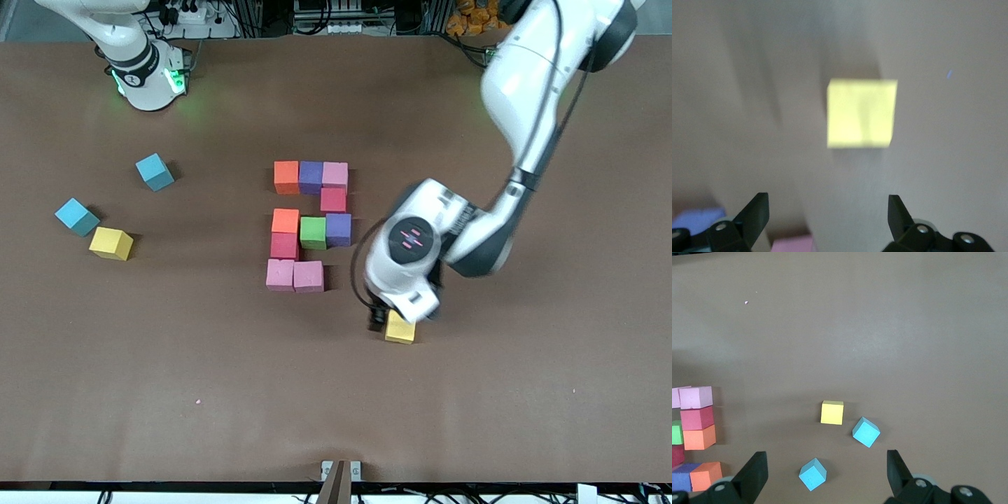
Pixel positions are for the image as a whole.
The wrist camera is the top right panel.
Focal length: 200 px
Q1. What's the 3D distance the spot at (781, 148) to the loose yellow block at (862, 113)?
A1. 126 mm

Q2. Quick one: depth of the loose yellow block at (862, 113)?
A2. 191 mm

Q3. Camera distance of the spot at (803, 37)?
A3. 231 mm

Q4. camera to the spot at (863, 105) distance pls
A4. 189 mm

